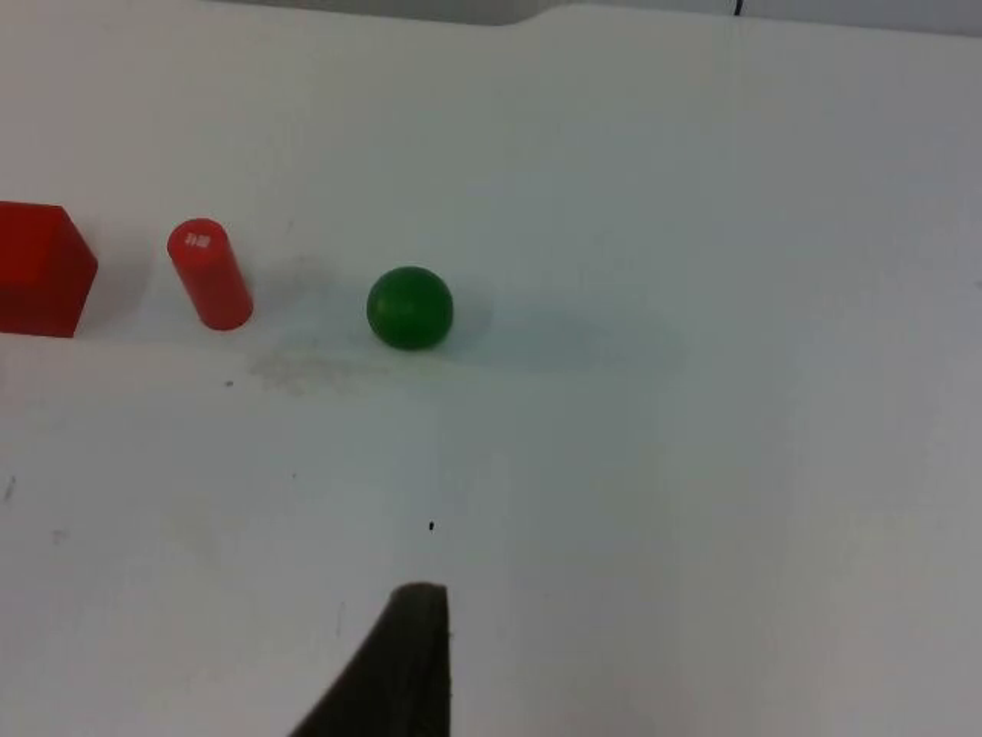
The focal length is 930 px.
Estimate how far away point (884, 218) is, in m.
0.54
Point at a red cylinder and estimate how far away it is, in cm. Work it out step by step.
Pixel: (209, 275)
Edge pixels: (185, 287), (236, 263)
Size in pixels = √((236 − 185)² + (287 − 263)²) = 56 px
Physical size ≈ 2.7 cm
Depth = focal length × physical size ÷ size in pixels = 930 × 2.7 ÷ 56 = 44.8 cm
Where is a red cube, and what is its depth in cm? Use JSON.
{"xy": [39, 272], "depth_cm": 45.4}
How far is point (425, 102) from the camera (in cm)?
57.9
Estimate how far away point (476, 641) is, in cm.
41.8
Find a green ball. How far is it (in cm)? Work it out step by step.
Pixel: (410, 306)
Edge pixels: (365, 308), (453, 308)
Size in pixels = 453 − 365 = 88 px
Physical size ≈ 4.4 cm
Depth = focal length × physical size ÷ size in pixels = 930 × 4.4 ÷ 88 = 46.5 cm
